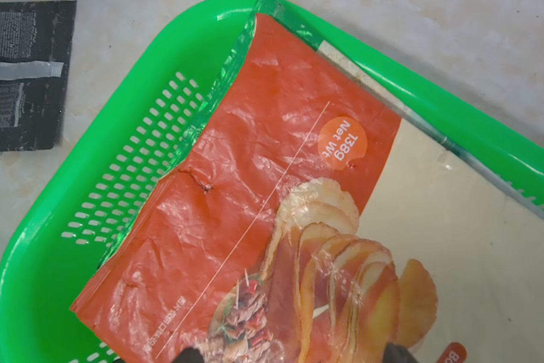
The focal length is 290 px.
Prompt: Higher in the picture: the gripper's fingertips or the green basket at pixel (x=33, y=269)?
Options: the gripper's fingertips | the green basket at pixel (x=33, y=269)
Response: the green basket at pixel (x=33, y=269)

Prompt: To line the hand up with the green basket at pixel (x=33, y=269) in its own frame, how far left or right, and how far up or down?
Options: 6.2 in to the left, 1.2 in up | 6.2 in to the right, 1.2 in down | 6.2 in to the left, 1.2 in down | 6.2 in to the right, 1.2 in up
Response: 6.2 in to the left, 1.2 in down

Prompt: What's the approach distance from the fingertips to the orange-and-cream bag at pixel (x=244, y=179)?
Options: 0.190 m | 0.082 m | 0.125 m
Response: 0.082 m

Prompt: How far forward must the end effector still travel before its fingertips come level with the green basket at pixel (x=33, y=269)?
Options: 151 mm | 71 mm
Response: 71 mm

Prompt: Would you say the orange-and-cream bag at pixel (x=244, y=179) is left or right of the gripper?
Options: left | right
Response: left

